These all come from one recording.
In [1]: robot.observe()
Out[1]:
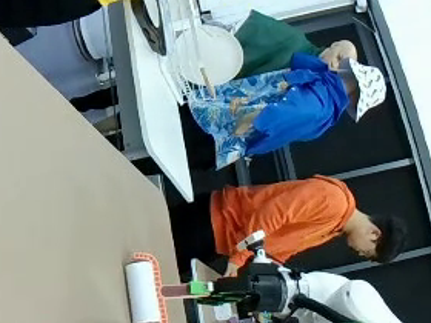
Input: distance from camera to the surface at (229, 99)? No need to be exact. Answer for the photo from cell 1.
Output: 2.3 m
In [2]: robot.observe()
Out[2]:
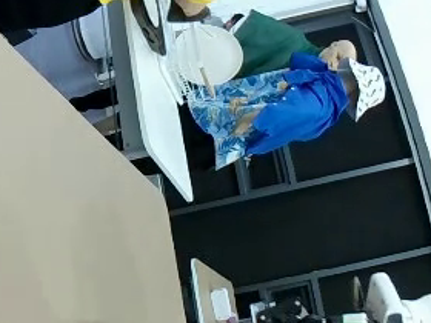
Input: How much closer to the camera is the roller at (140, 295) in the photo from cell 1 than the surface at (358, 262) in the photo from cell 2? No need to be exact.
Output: 2.9 m
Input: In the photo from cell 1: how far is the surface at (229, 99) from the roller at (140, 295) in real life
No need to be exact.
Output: 1.5 m
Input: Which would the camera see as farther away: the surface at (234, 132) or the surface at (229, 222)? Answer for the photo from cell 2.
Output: the surface at (229, 222)
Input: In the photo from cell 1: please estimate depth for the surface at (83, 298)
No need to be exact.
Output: 0.7 m
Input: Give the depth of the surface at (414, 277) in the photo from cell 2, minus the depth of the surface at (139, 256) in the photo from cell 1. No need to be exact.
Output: 2.8 m
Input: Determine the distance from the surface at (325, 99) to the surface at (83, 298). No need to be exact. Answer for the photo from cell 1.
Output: 1.7 m
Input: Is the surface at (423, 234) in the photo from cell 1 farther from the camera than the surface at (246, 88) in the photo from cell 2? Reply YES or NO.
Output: YES
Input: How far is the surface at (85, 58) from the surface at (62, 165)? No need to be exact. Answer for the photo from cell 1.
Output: 2.6 m
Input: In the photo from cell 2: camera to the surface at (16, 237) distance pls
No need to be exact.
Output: 0.5 m
